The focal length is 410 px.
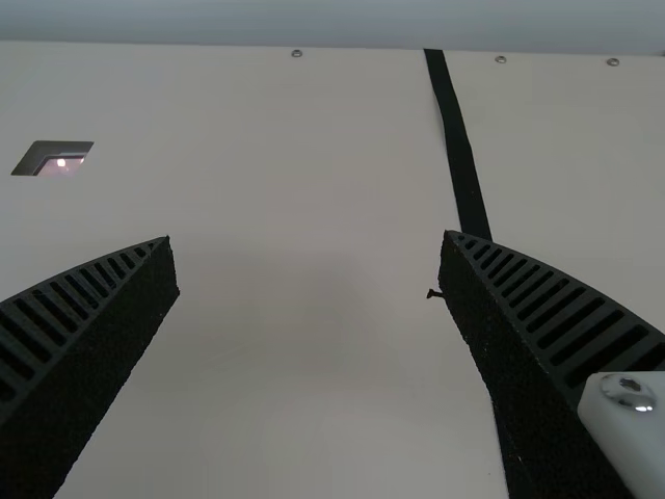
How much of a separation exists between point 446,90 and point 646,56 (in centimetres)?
28.1

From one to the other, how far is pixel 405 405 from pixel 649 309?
20.4 centimetres

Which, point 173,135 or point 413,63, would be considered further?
point 413,63

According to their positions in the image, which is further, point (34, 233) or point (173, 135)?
point (173, 135)

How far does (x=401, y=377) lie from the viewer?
27.3cm

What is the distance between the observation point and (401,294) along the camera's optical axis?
31.1cm

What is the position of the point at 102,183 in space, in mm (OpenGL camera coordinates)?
(-216, 61, -379)

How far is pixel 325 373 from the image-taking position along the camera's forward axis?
0.275 m

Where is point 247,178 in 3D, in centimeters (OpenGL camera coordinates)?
(-8.0, 6.6, -38.4)

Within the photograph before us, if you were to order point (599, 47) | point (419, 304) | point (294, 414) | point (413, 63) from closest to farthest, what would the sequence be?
point (294, 414) < point (419, 304) < point (413, 63) < point (599, 47)

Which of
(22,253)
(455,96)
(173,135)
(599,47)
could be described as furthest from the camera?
(599,47)

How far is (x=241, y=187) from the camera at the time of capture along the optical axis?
0.376m

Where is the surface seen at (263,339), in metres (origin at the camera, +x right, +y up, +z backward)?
(-0.050, -0.064, -0.289)

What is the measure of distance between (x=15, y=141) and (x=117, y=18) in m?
0.239

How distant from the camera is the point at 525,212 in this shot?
1.180 ft

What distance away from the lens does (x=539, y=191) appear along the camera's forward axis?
0.374 metres

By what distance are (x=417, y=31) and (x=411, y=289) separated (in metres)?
0.396

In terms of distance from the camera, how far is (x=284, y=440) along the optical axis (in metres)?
0.250

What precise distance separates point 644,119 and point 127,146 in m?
0.551

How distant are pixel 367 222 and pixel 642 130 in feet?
1.068

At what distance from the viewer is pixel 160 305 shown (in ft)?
0.368

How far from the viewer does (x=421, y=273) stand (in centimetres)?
32.2

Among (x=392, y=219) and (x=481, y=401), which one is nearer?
(x=481, y=401)
